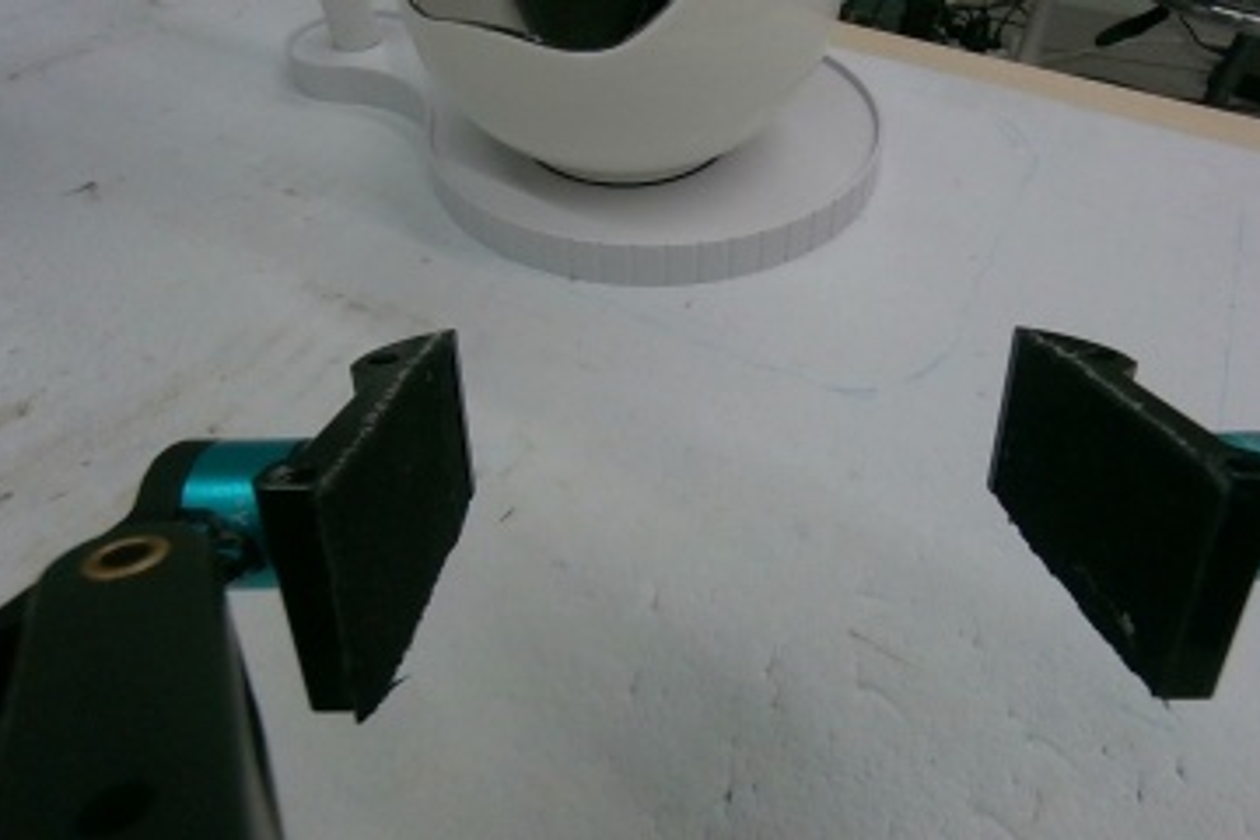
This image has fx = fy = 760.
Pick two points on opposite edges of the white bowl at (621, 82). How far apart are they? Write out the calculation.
Real size ≈ 10.3 cm
Edge pixels: (442, 92), (792, 92)
Apparent size = 792 - 442 = 350 px
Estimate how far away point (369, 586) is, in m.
0.081
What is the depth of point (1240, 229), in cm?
25.6
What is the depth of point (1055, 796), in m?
0.141
